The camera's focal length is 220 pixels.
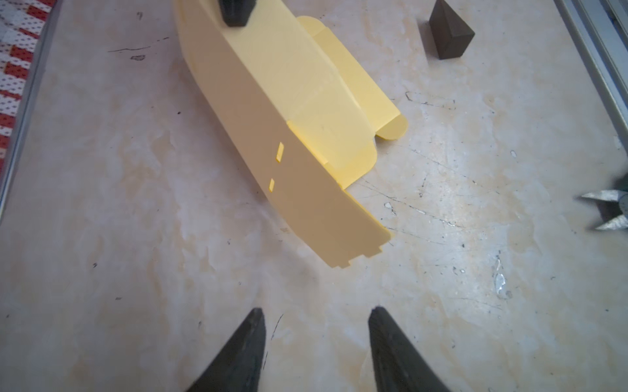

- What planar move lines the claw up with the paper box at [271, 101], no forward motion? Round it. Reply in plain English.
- The offset is 0.03 meters left and 0.07 meters up.
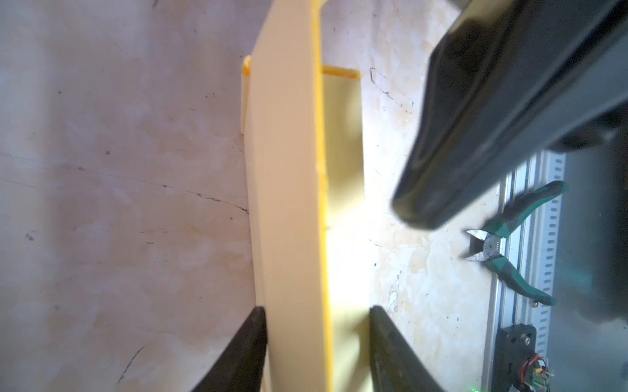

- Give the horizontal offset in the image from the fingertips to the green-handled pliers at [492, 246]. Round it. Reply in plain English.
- Roughly 0.20 meters right.
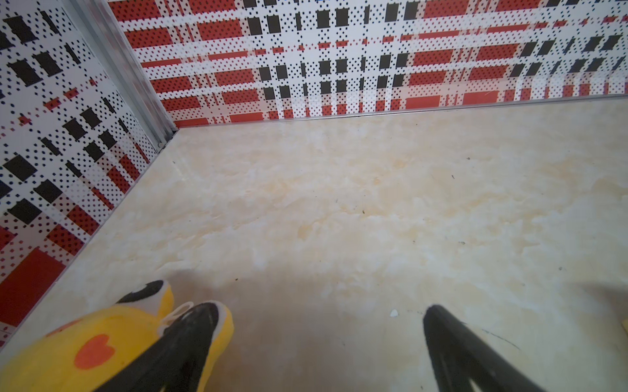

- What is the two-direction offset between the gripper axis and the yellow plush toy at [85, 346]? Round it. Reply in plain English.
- About 0.11 meters left and 0.02 meters down.
